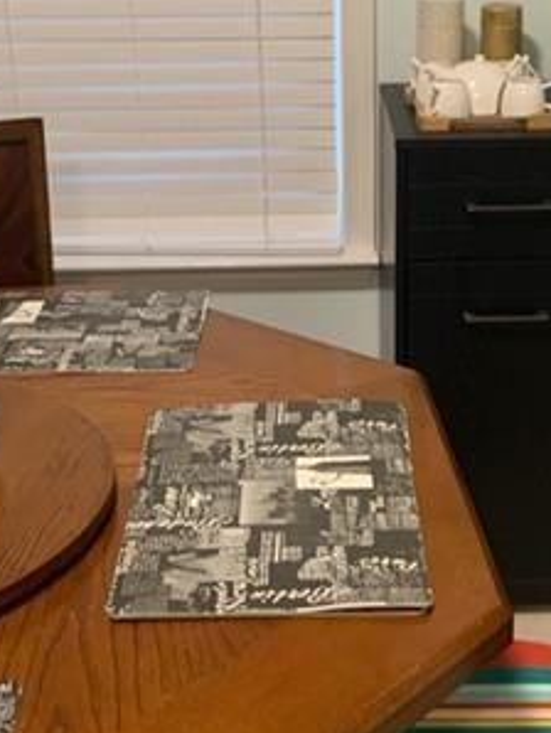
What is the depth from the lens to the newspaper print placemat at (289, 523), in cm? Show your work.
Edge pixels: (123, 523), (421, 521)
Physical span across the view ≈ 30.2 cm
Span in pixels = √((421 - 123)² + (523 - 521)²) = 298 px
Focal length ≈ 1350 px
Depth = focal length · physical span / span in pixels = 1350 · 30.2 / 298 = 136.8 cm
